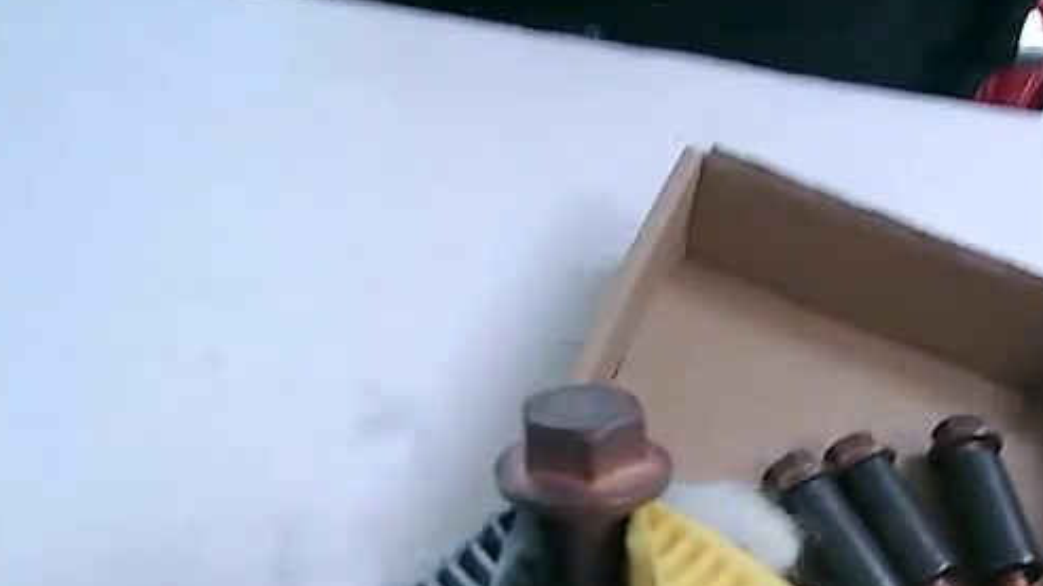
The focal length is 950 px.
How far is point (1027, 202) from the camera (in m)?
0.380
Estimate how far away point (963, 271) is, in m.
0.282
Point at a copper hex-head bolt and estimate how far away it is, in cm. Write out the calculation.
Location: (972, 472)
Edges: (971, 563), (1035, 541)
Size in pixels = √((1035 − 971)² + (563 − 541)²) = 68 px
True size ≈ 1.7 cm
Distance from the camera = focal length × true size / size in pixels = 950 × 1.7 / 68 = 23.8 cm
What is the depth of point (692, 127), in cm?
37.1
